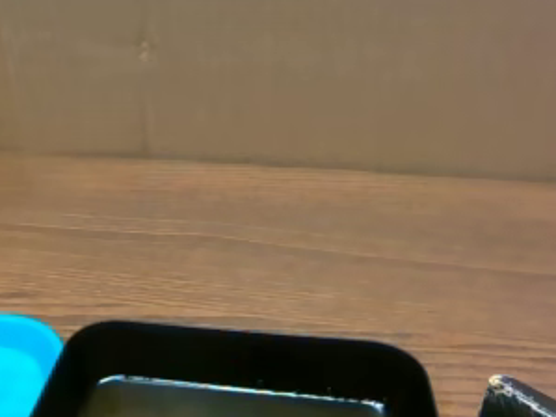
I want to know how far the surface at x=105, y=34 is from the camera. Report lengths in millimeters.
568 mm.

The surface at x=240, y=134 is how far from the camera? Report lengths in millimeters.
613 mm.

What's the camera's distance to the surface at x=270, y=276? Report lengths in millimeters.
447 mm.

Please compare the surface at x=344, y=280 and the surface at x=341, y=192 and say which is nearer to the camera.
The surface at x=344, y=280.

How far does the surface at x=344, y=280 sit from the surface at x=341, y=192? Report lengths in millimeters.
139 mm.

What's the depth of the surface at x=309, y=237 in this frame? Report lengths in millimeters.
499 mm.

